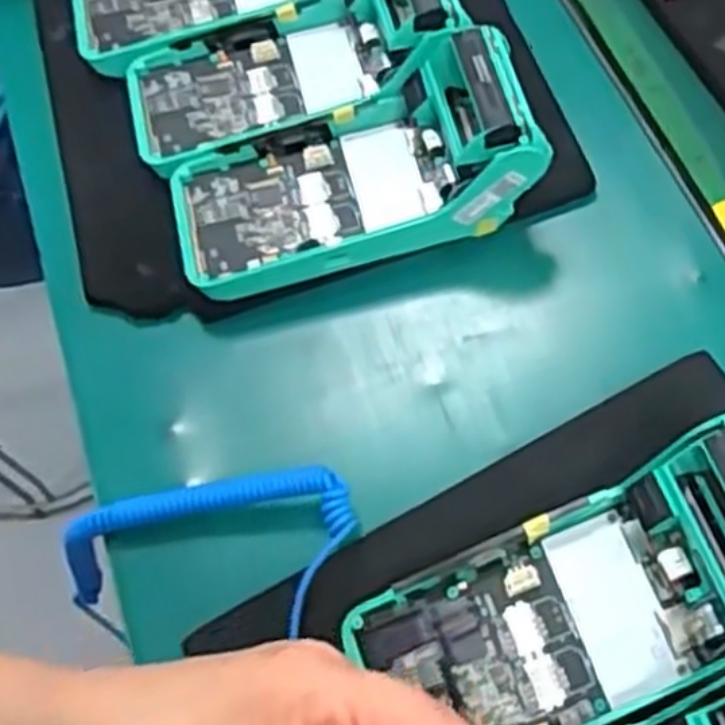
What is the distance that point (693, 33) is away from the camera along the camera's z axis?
491 millimetres

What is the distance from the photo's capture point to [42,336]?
1389 mm

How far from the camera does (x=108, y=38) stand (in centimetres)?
55.3

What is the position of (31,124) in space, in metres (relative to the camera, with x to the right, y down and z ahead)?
(-0.242, -0.182, 0.785)

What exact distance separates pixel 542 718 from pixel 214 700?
126 mm

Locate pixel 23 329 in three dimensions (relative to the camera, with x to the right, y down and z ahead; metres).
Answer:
(-0.429, -0.051, 1.392)

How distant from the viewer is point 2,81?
761mm

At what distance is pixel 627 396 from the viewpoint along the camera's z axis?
42.9 centimetres

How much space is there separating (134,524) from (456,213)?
0.618 feet

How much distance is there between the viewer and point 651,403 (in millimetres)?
427

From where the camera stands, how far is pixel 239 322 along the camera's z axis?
48.8 cm

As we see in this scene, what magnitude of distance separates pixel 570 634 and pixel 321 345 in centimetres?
17.6

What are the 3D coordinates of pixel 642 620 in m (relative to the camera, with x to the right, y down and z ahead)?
(0.107, 0.097, 0.377)

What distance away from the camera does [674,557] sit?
1.200 feet

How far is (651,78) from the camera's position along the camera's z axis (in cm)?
48.8
